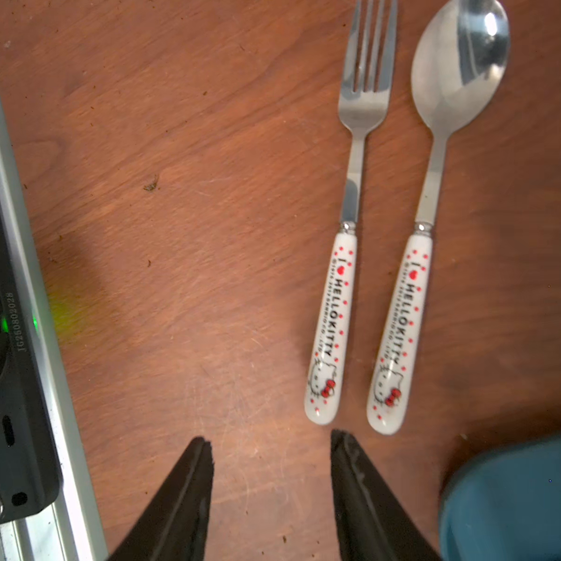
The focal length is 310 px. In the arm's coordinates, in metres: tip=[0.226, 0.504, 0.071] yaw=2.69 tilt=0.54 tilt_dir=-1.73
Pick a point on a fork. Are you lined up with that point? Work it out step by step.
Fork: pixel (366, 80)
Where the gripper would land: (297, 395)
Offset right in the picture ≈ 0.032 m
Offset up in the picture ≈ 0.140 m
Picture right, in the arm's axes = (cos(yaw), sin(yaw)) = (cos(2.69), sin(2.69)) = (-0.900, 0.436)
Picture up, in the arm's axes = (-sin(yaw), cos(yaw)) = (-0.436, -0.900)
Move = offset right × picture right + offset up × picture up = 0.032 × (-0.900, 0.436) + 0.140 × (-0.436, -0.900) = (-0.090, -0.112) m
Target = tip + move = (0.226, 0.504) + (-0.090, -0.112) = (0.136, 0.392) m
Distance to move = √((-0.090)² + (-0.112)²) = 0.144 m
Lined up (within 0.02 m)? 0.144 ≥ 0.02, so no
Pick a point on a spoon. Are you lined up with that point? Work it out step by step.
Spoon: pixel (459, 63)
Where the gripper would land: (297, 395)
Offset right in the picture ≈ 0.070 m
Offset up in the picture ≈ 0.137 m
Picture right, in the arm's axes = (cos(yaw), sin(yaw)) = (cos(2.69), sin(2.69)) = (-0.900, 0.436)
Picture up, in the arm's axes = (-sin(yaw), cos(yaw)) = (-0.436, -0.900)
Move = offset right × picture right + offset up × picture up = 0.070 × (-0.900, 0.436) + 0.137 × (-0.436, -0.900) = (-0.123, -0.093) m
Target = tip + move = (0.226, 0.504) + (-0.123, -0.093) = (0.103, 0.411) m
Distance to move = √((-0.123)² + (-0.093)²) = 0.154 m
Lined up (within 0.02 m)? 0.154 ≥ 0.02, so no
